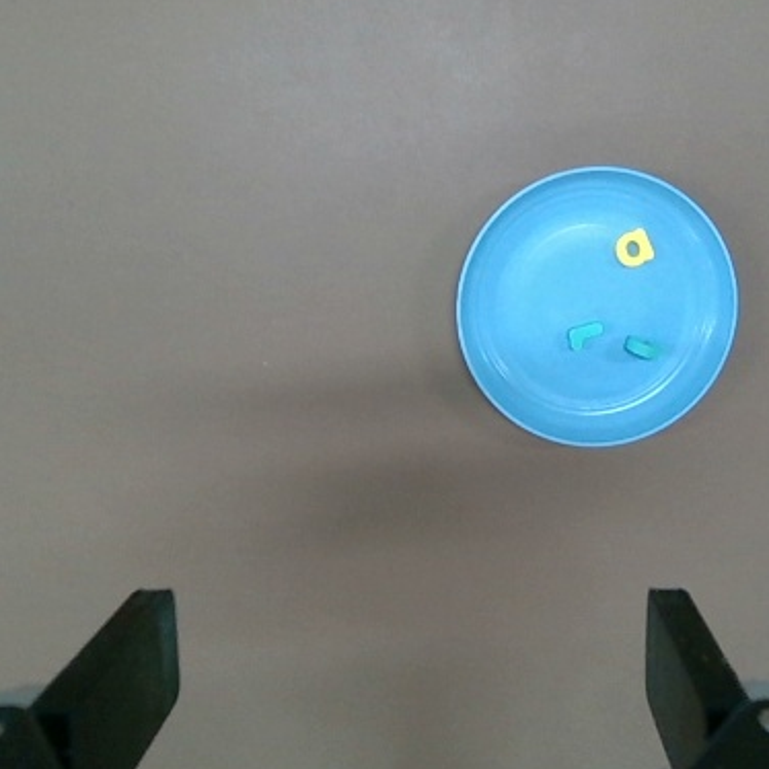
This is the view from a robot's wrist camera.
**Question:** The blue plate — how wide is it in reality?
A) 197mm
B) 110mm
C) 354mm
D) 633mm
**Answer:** A

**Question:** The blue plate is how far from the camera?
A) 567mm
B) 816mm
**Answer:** A

